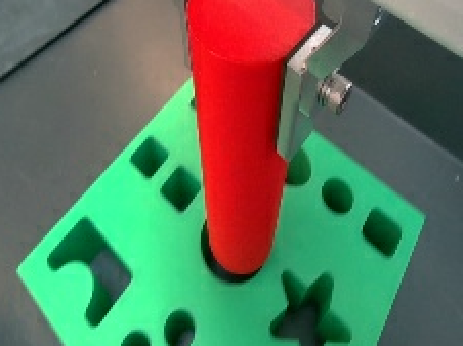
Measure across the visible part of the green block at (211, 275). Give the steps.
Physical size ≈ 24.8 cm
Opposite edges: (64, 217), (378, 341)
Size in the image = sqrt((378 - 64)^2 + (341 - 217)^2) = 338 px
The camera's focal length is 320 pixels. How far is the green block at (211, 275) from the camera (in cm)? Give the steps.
Depth = focal length * physical size / size in the image = 320 * 24.8 / 338 = 23.5 cm
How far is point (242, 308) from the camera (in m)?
0.229
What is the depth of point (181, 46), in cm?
42.8
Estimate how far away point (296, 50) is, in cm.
11.5
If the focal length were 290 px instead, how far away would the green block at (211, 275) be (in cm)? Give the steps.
Depth = focal length * physical size / size in the image = 290 * 24.8 / 338 = 21.3 cm
